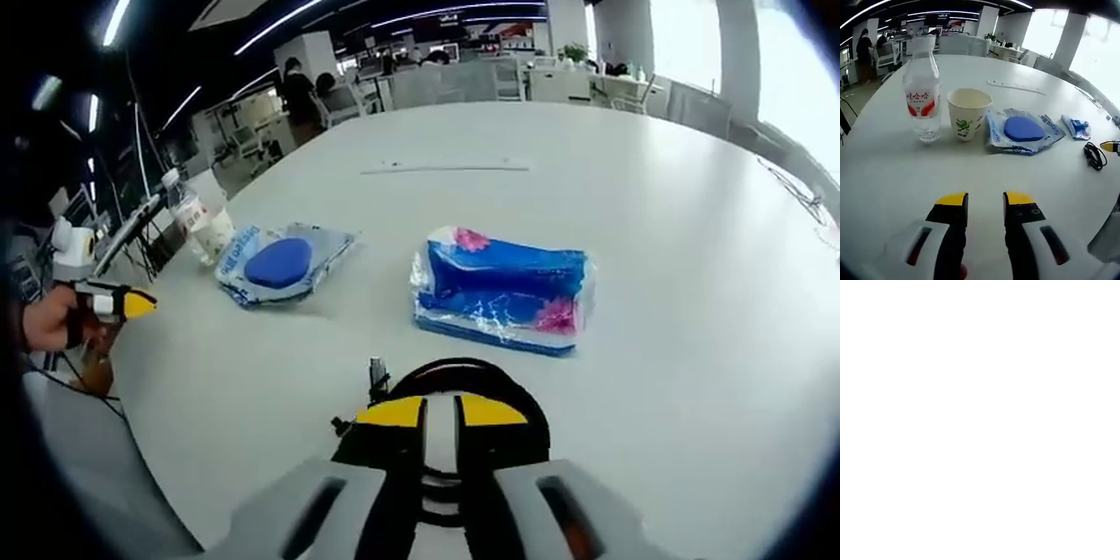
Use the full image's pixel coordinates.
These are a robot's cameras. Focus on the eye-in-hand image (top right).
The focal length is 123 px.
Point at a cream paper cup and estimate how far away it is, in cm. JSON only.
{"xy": [969, 113], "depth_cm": 18.2}
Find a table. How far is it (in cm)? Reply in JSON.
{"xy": [883, 175], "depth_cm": 14.6}
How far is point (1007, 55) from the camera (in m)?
3.007
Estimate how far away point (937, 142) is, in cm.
21.8
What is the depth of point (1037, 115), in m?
0.334
